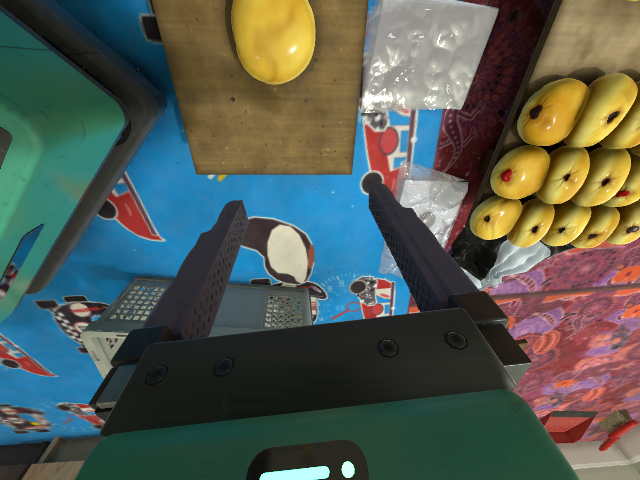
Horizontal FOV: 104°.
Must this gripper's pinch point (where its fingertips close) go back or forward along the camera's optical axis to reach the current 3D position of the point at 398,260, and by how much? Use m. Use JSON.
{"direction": "back", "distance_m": 0.050}

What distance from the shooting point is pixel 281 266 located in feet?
1.770

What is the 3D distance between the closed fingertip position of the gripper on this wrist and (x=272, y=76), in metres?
0.158

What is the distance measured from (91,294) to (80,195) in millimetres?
399

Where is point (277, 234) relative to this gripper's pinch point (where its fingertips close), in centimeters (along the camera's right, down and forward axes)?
(-7.5, 1.3, 32.8)

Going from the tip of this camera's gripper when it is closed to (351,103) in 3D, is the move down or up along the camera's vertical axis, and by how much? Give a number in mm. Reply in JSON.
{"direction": "up", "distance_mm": 131}

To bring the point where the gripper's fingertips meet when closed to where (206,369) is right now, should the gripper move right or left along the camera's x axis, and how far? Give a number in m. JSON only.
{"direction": "left", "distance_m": 0.017}

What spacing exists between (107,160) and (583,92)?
1.785 feet

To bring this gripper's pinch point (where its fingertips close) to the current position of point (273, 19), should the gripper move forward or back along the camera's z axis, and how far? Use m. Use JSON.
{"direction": "forward", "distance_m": 0.048}

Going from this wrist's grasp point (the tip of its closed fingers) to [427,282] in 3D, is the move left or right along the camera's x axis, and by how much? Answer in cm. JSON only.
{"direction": "right", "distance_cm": 4.5}

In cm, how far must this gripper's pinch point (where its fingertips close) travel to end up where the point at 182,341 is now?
11.7

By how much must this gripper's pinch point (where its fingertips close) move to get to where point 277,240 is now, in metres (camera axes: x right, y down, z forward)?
(-0.076, 0.025, 0.336)

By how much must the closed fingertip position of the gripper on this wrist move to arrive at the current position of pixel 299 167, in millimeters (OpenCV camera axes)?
(-18, -69, 157)

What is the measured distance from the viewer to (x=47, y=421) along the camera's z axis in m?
0.847

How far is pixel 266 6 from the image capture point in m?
0.210

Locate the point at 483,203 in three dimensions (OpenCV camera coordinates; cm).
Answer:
(23.9, -5.3, 36.8)

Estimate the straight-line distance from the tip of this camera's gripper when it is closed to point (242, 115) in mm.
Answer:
185

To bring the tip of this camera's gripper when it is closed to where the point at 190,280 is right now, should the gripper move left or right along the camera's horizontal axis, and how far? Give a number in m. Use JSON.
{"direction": "left", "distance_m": 0.042}

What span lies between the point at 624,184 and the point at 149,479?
0.525 m

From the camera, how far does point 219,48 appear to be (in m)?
0.251
